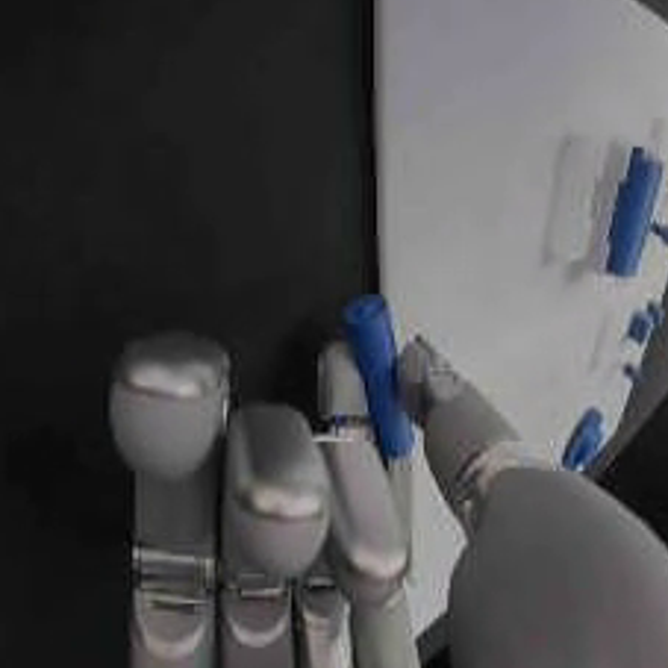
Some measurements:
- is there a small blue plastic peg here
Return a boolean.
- True
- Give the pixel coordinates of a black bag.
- This photo doesn't show any black bag.
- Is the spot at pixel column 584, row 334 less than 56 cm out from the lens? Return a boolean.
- True
